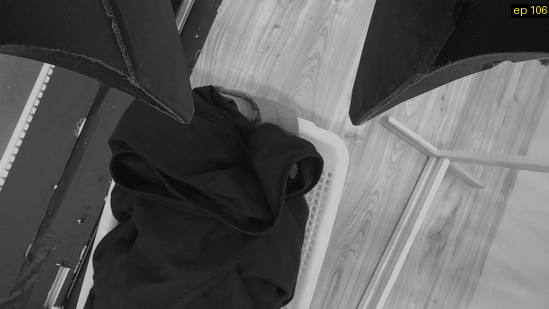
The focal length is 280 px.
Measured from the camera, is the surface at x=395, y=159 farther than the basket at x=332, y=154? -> yes
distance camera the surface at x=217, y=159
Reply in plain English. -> 0.269 metres from the camera.
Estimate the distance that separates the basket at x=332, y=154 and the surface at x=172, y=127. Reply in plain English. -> The distance is about 0.210 metres.
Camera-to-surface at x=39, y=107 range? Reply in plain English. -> It's roughly 0.353 metres from the lens.
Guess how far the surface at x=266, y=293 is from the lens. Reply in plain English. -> I'd estimate 0.286 metres.
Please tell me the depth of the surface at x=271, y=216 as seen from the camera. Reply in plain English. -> 0.265 metres from the camera.
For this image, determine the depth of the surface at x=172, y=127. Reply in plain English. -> It's roughly 0.256 metres from the lens.
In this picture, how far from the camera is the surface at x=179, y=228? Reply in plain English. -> I'd say 0.254 metres.
